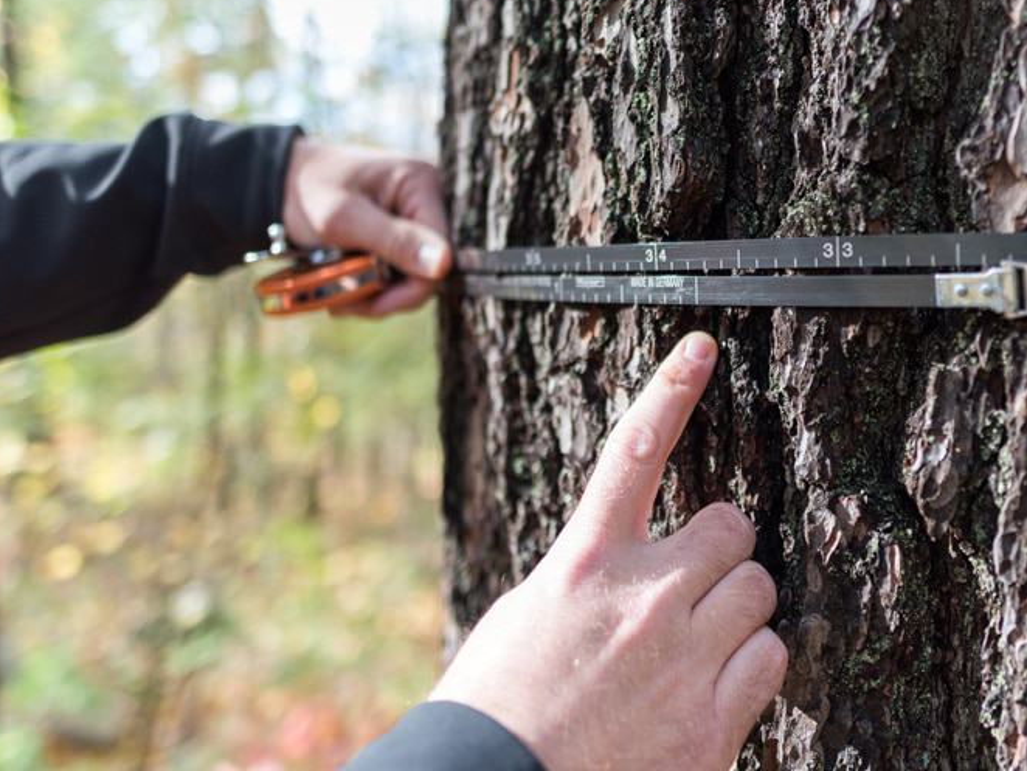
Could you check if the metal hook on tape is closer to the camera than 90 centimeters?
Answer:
Yes.
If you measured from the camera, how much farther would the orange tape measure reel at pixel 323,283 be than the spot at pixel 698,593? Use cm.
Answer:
Something like 15.8 centimeters.
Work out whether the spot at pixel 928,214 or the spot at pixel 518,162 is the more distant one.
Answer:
The spot at pixel 518,162 lies farther out.
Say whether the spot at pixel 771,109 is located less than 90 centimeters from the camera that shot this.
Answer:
Yes.
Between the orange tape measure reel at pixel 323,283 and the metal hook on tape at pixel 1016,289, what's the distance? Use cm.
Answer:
About 32.3 centimeters apart.
